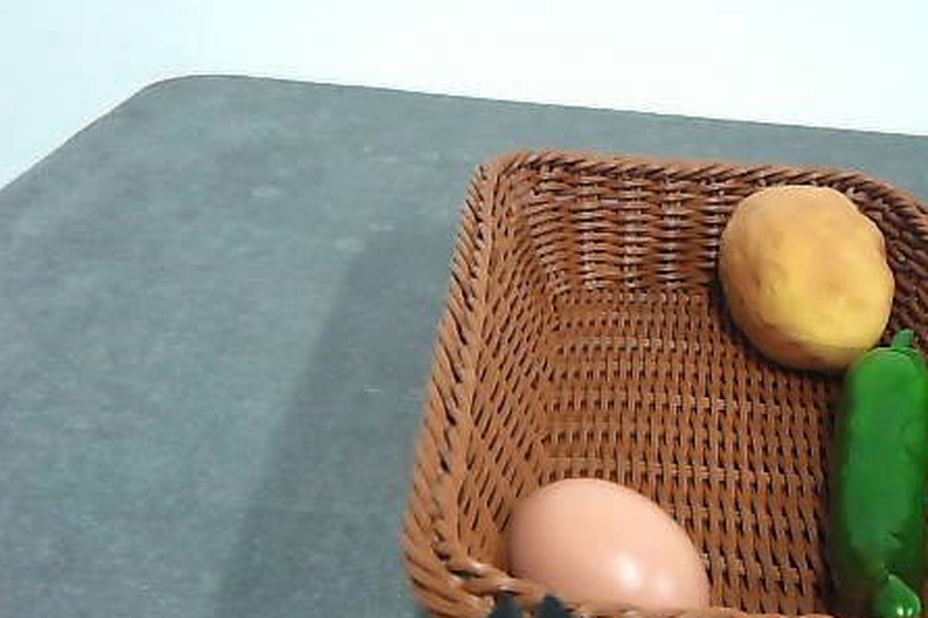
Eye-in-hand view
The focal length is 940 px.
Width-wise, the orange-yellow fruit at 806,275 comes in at 68 mm.
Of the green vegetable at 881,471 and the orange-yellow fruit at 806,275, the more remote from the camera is the orange-yellow fruit.
